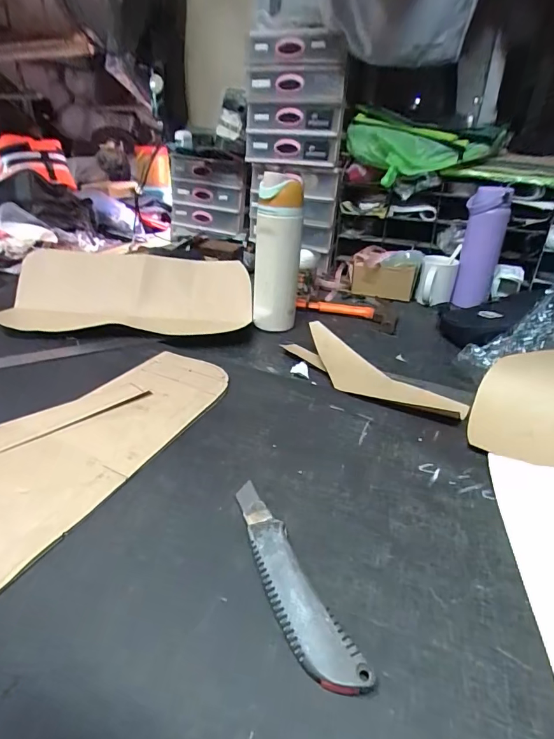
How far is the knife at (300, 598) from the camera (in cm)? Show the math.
Edge pixels: (236, 493), (359, 695)
Real span parallel to the image plane ≈ 17.4 cm
Apparent span = sqrt((359 - 236)^2 + (695 - 493)^2) = 237 px
Focal length ≈ 410 px
Depth = focal length * real span / apparent span = 410 * 17.4 / 237 = 30.1 cm
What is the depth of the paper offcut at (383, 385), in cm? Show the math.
Edge pixels: (309, 328), (466, 417)
Real span parallel to the image plane ≈ 26.6 cm
Apparent span = sqrt((466 - 309)^2 + (417 - 328)^2) = 180 px
Depth = focal length * real span / apparent span = 410 * 26.6 / 180 = 60.6 cm
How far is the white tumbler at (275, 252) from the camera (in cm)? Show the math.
Edge pixels: (282, 173), (271, 332)
Real span parallel to the image plane ≈ 26.8 cm
Apparent span = sqrt((282 - 271)^2 + (332 - 173)^2) = 159 px
Depth = focal length * real span / apparent span = 410 * 26.8 / 159 = 69.1 cm
